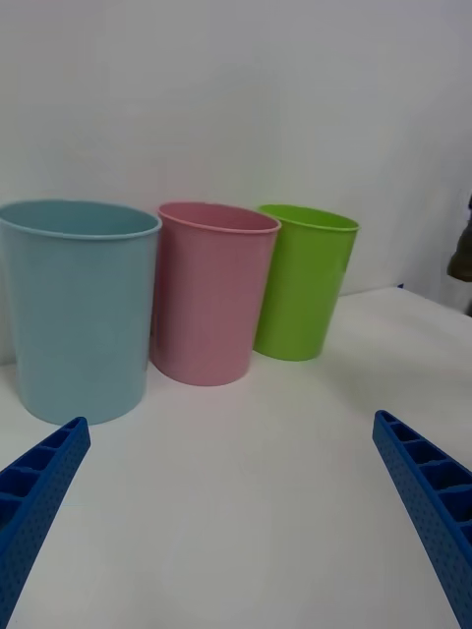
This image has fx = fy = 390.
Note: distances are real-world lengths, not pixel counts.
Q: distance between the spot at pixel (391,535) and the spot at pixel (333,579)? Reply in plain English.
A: I'd say 8.1 cm.
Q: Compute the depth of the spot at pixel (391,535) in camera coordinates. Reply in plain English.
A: Roughly 36.3 cm.
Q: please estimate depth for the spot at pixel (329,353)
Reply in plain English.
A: Depth: 67.1 cm.
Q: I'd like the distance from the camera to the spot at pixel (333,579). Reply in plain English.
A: Roughly 31.8 cm from the viewpoint.
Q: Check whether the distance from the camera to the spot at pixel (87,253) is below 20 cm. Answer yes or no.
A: no
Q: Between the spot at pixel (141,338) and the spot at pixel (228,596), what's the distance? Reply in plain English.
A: ~25.9 cm
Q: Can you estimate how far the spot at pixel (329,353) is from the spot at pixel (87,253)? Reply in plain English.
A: ~45.5 cm
